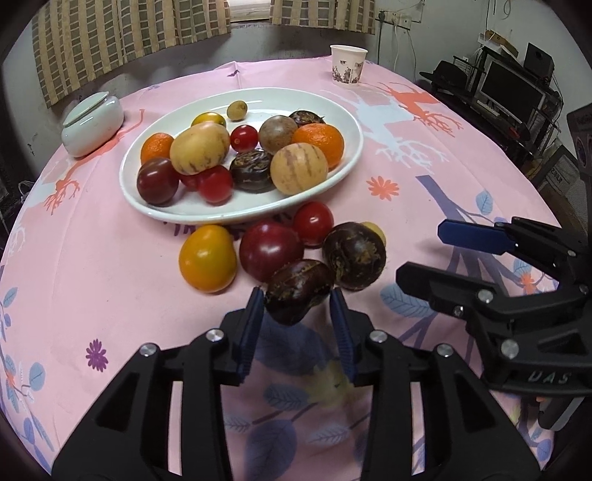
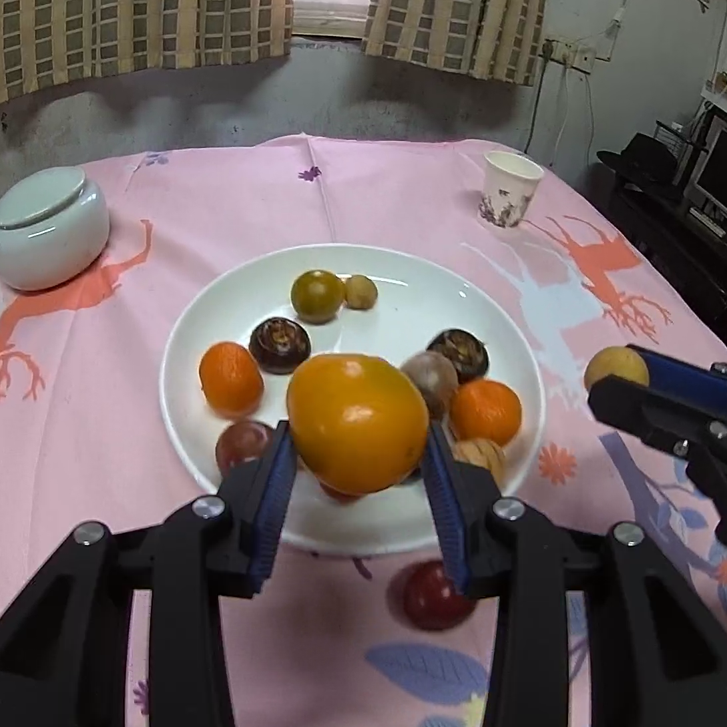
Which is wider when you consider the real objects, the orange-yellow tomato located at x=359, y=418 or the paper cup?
the paper cup
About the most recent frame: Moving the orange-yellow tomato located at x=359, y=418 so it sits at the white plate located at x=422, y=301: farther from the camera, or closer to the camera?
farther
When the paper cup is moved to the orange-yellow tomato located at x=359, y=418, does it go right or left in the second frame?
left
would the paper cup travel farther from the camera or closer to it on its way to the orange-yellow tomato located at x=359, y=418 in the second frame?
closer
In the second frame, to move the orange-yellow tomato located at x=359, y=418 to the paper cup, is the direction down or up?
up
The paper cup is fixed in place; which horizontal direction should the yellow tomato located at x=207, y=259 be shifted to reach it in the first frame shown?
right
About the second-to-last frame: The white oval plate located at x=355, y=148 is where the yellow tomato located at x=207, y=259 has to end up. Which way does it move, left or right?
right
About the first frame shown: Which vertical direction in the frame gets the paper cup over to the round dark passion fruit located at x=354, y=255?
down
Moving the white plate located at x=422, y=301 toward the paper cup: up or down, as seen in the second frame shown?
up
